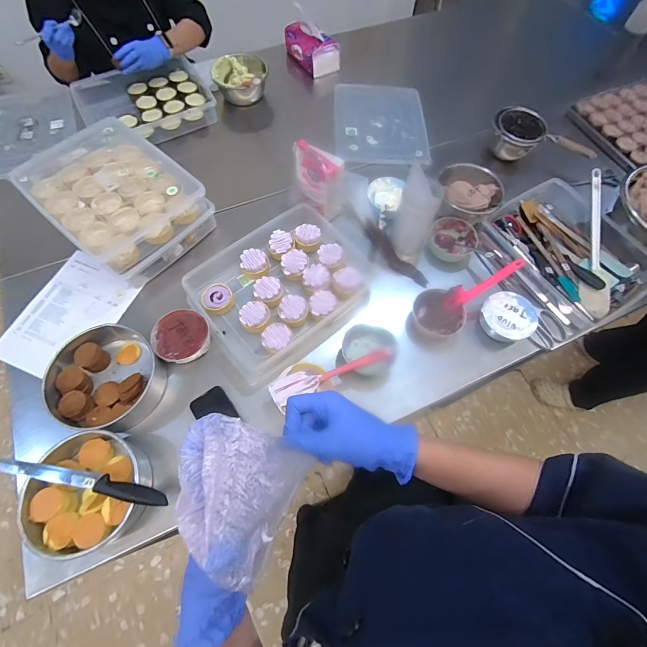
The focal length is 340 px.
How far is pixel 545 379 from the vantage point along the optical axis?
1.43 m

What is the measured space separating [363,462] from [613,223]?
93.6cm

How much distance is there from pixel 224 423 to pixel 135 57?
1.17 m

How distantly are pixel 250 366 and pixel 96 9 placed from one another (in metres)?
1.19

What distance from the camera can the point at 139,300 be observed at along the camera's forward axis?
0.83m

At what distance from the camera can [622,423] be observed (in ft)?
4.54

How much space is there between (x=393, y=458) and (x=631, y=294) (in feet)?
2.73

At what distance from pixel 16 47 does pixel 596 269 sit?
2.61m

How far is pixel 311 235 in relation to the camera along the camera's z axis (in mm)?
814

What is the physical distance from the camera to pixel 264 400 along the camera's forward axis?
713mm

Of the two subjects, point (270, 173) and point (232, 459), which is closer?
point (232, 459)

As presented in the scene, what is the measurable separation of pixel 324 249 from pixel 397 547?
0.63m

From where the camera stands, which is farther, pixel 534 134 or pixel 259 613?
pixel 259 613

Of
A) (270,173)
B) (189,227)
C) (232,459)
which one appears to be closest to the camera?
(232,459)

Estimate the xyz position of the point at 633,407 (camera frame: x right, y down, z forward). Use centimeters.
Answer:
(129.1, 35.1, 140.4)

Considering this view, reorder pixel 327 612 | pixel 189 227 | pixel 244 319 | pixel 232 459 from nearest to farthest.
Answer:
1. pixel 232 459
2. pixel 327 612
3. pixel 244 319
4. pixel 189 227

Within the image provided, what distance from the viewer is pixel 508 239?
0.83 metres

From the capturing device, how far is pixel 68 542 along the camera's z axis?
54.9 centimetres

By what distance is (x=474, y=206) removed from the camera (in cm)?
82.5

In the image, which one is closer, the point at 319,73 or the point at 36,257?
the point at 36,257

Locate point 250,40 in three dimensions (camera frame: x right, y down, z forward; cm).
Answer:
(-48.1, -187.1, 222.4)

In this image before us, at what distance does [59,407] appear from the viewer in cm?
64.5

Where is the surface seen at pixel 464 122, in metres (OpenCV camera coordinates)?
(0.533, -0.761, 1.276)
